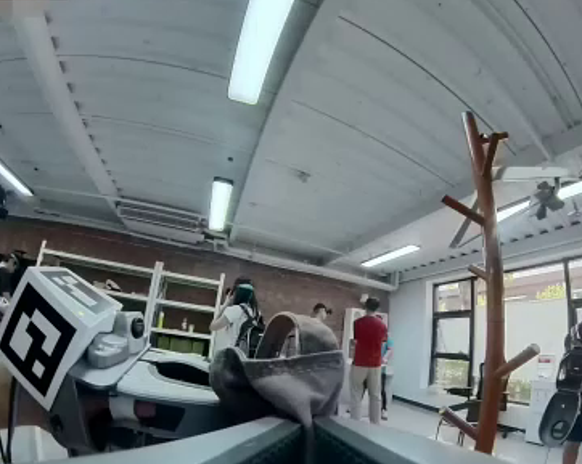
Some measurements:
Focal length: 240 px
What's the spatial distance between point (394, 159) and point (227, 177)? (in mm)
Around 1846 mm.

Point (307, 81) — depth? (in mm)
Around 1735 mm.

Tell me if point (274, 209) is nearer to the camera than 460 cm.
Yes.

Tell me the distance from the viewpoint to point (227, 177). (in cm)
Around 293.0 cm.

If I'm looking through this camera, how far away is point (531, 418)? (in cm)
Around 154.5 cm.

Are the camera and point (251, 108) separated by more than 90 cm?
Yes.

